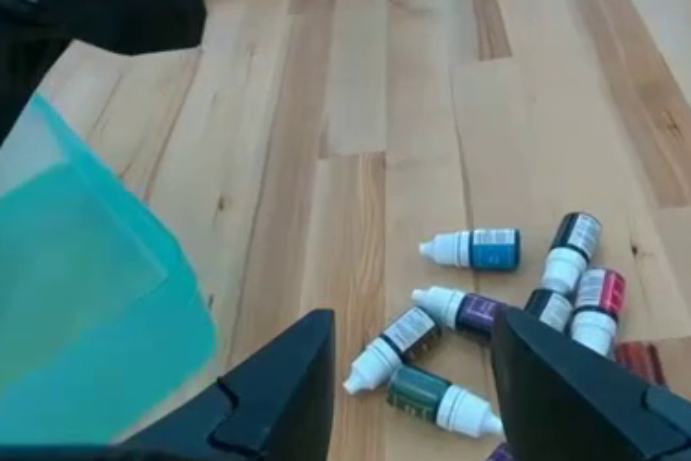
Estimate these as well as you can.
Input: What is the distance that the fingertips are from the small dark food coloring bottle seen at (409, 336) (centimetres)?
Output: 15.1 centimetres, roughly.
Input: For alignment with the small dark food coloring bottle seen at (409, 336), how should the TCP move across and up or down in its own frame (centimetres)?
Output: Move 1.0 centimetres to the right and 7.4 centimetres down.
